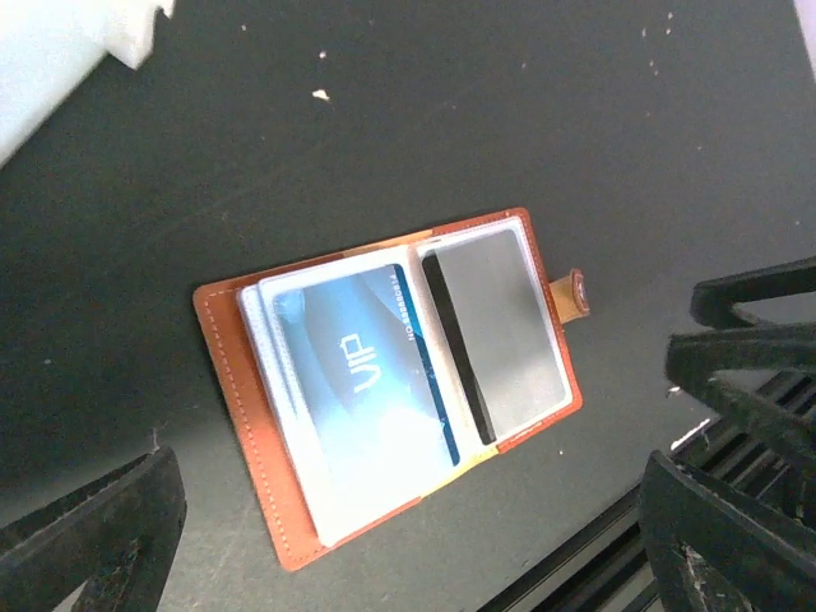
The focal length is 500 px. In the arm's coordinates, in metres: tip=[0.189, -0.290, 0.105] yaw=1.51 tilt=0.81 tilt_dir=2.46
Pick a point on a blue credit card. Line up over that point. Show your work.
Blue credit card: at (351, 370)
Where the gripper would land: (279, 446)
Error right in the picture ~ 0.024 m
Error up in the picture ~ 0.027 m
Picture right, in the arm's axes = (cos(yaw), sin(yaw)) = (cos(1.51), sin(1.51)) = (0.061, 0.998)
Picture up, in the arm's axes = (-sin(yaw), cos(yaw)) = (-0.998, 0.061)
Move = error right * picture right + error up * picture up = 0.024 * (0.061, 0.998) + 0.027 * (-0.998, 0.061) = (-0.025, 0.026) m
Target = tip + move = (0.189, -0.290) + (-0.025, 0.026) = (0.164, -0.264) m
Length of the move = sqrt((-0.025)**2 + 0.026**2) = 0.036 m
Lined up already (within 0.02 m)? 0.036 >= 0.02, so no
